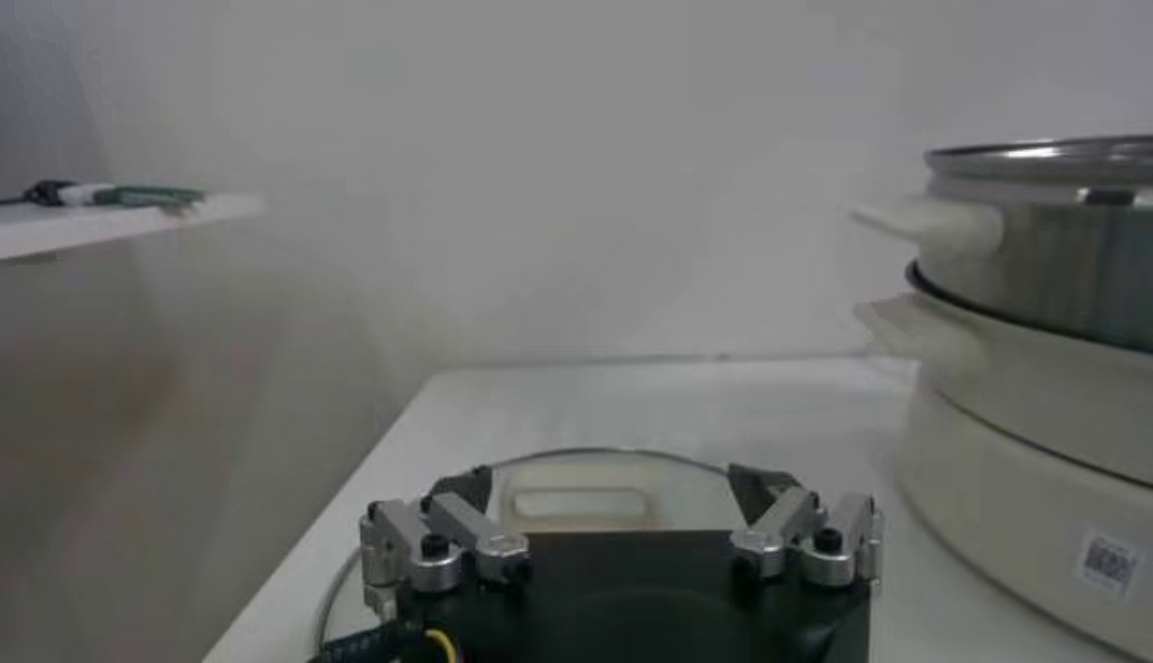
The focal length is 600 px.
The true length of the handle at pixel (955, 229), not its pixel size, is 8.1 cm.
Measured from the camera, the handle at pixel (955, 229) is 27.6 cm away.
